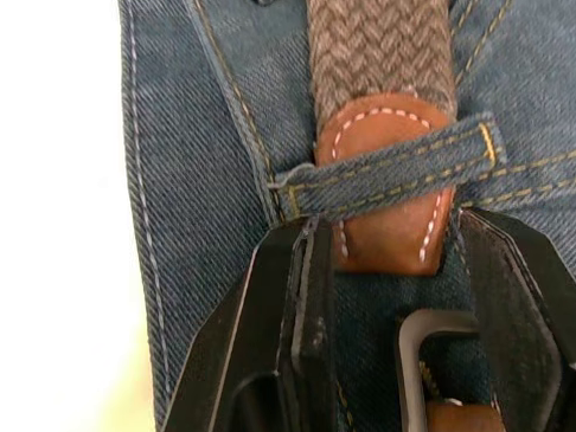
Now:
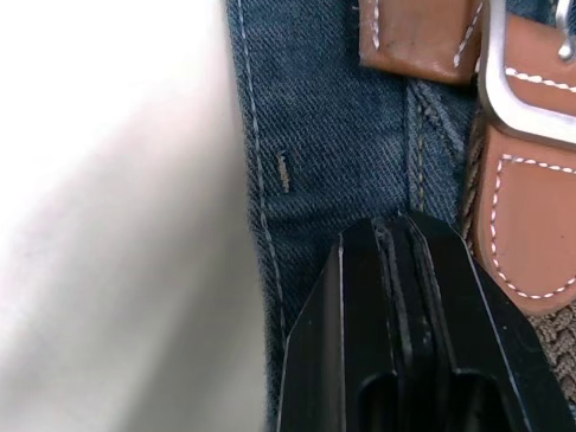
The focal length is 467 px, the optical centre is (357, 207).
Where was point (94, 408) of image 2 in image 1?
out of view
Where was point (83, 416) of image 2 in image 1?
out of view
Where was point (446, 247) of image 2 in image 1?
on the gripper
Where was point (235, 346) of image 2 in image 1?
out of view
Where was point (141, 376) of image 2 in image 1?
out of view
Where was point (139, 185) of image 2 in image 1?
out of view
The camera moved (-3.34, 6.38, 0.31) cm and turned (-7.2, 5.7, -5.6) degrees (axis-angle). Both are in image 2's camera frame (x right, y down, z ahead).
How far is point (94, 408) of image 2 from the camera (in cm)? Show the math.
Same point in image 1: out of view, so can't triangulate
Estimated depth ≈ 9.8 cm
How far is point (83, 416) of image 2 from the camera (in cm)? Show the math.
Same point in image 1: out of view, so can't triangulate
Estimated depth ≈ 9.8 cm
